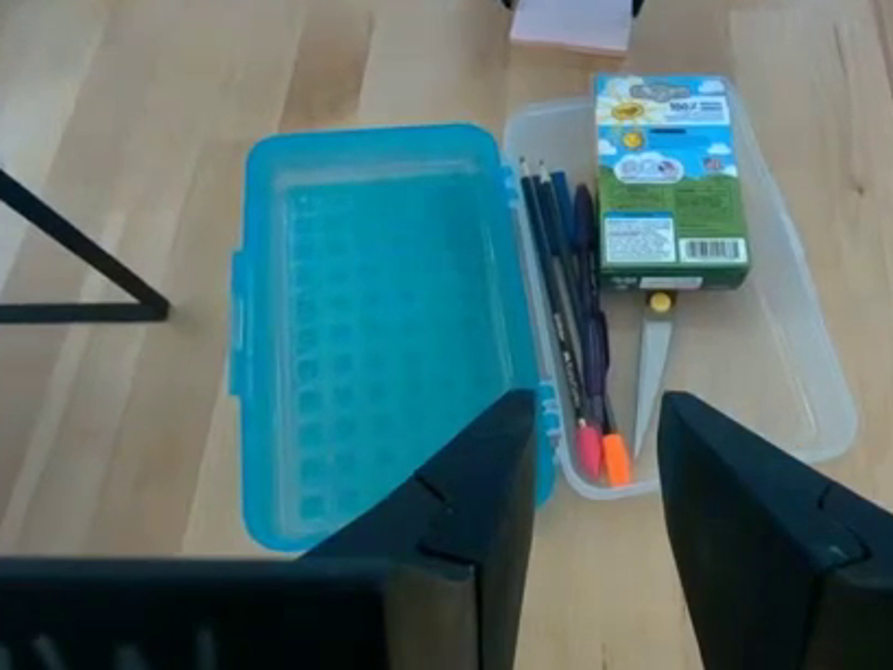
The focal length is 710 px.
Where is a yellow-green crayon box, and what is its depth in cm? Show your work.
Pixel: (671, 186)
Edges: (598, 183), (740, 179)
Size in pixels = √((740 - 598)² + (183 - 179)²) = 142 px
Actual size ≈ 7.2 cm
Depth = focal length × actual size / size in pixels = 710 × 7.2 / 142 = 36.0 cm
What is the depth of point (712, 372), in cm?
35.8
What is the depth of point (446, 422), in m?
0.348
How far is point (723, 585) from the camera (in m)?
0.078
